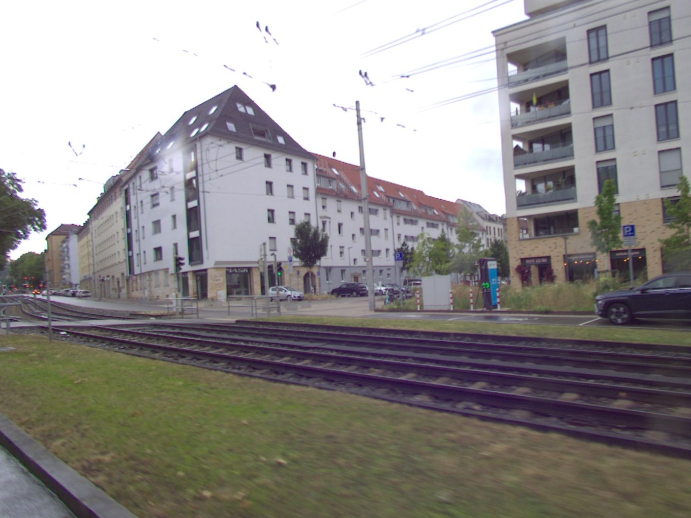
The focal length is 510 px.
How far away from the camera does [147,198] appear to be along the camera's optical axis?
6223 centimetres

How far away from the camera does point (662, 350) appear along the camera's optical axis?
935cm

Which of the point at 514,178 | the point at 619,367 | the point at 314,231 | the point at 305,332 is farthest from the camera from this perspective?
the point at 314,231

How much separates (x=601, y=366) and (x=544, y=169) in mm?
29842

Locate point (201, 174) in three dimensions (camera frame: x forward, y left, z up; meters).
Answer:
(52.76, 14.71, 8.35)

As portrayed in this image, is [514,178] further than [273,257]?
No

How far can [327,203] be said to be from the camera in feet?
215

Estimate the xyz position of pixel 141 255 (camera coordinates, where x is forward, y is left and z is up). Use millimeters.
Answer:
(65227, 25724, 438)

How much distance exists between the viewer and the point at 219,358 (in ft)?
39.9

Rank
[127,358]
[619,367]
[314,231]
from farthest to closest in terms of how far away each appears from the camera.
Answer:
[314,231] → [127,358] → [619,367]

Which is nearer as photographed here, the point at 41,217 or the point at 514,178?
the point at 514,178

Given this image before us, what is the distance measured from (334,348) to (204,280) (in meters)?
43.8

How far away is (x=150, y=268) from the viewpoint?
6158cm

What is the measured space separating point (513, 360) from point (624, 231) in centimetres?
1208

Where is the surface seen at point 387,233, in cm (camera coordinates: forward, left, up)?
(7832, -660, 392)

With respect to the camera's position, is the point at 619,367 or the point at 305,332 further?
the point at 305,332

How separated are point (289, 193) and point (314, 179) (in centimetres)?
490

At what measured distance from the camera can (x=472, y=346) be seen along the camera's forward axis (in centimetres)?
1202

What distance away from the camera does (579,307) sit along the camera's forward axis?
2003 centimetres

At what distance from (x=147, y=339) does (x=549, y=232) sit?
29.5 metres

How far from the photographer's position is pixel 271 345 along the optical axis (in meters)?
13.9

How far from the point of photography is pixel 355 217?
7110 cm

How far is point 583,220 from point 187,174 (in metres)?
39.7
